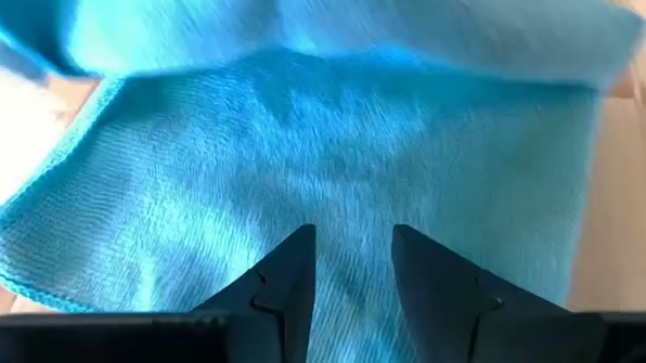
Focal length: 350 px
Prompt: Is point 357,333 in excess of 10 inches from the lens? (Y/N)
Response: N

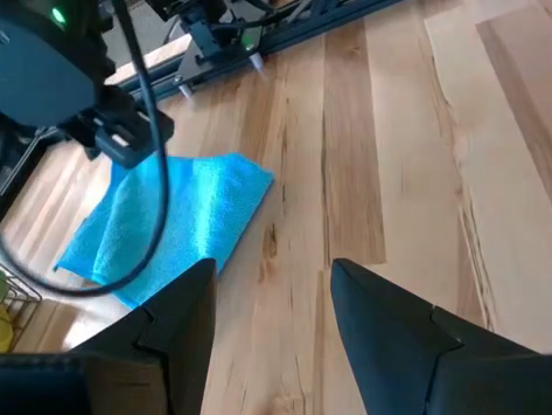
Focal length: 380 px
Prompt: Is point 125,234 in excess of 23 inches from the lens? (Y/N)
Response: N

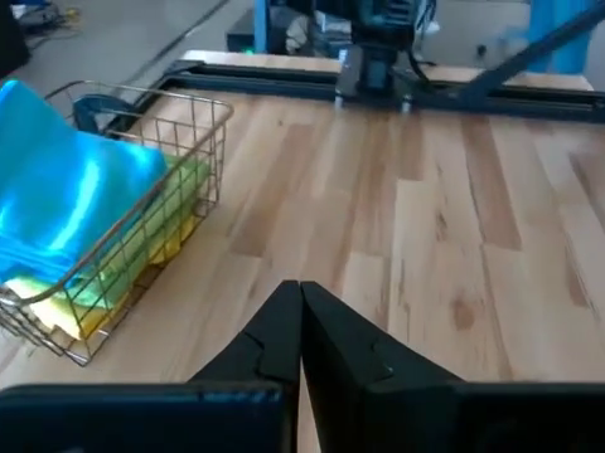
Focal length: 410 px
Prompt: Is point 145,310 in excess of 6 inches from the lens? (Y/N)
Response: Y

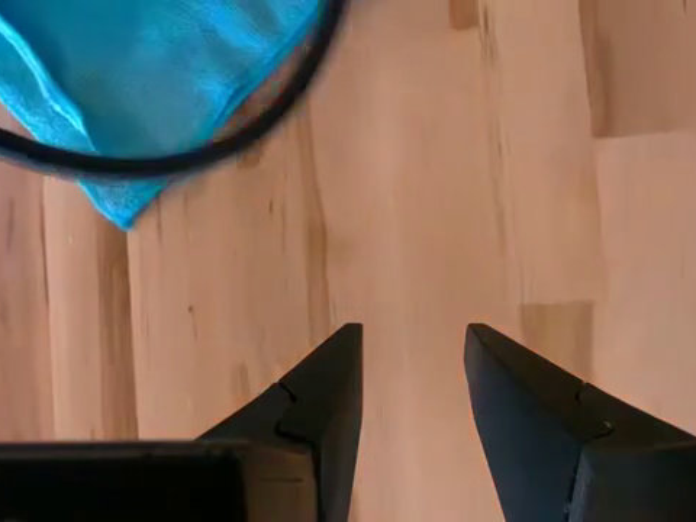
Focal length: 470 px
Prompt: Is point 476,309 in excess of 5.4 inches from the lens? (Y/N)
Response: Y

